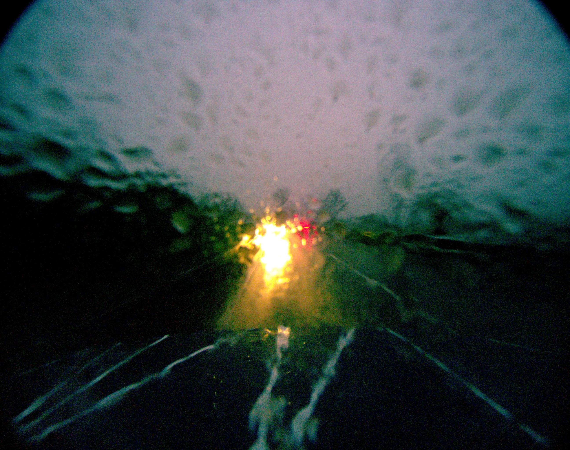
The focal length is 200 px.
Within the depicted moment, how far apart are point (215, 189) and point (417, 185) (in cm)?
6012

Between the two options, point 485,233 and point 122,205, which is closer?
point 122,205

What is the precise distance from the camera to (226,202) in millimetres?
63796

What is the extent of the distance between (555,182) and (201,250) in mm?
13210

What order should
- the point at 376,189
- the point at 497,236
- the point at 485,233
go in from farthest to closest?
1. the point at 485,233
2. the point at 497,236
3. the point at 376,189

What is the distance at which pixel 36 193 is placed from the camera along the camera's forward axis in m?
6.95

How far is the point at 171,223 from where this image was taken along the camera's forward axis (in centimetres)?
1278

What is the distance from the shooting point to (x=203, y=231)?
16.7 meters

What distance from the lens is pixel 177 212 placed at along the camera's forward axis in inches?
642

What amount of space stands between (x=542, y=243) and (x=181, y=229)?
1092 inches

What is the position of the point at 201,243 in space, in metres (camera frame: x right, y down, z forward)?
(-5.81, 1.09, 13.70)

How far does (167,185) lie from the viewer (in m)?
23.1

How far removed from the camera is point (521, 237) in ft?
57.8

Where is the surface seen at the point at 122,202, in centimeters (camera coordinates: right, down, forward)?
(-881, -132, 1078)

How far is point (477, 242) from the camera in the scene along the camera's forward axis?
18156 mm

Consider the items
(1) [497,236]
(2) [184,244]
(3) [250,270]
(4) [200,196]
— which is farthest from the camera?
(4) [200,196]

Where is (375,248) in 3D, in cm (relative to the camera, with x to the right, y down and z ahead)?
(537, 128, 1196)

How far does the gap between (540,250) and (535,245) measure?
240 centimetres

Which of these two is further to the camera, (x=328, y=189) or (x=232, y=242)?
(x=328, y=189)

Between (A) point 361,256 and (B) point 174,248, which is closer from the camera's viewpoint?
(A) point 361,256

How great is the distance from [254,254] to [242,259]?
1.31m

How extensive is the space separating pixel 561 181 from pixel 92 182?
18046 millimetres

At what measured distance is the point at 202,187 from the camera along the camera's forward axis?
39345mm
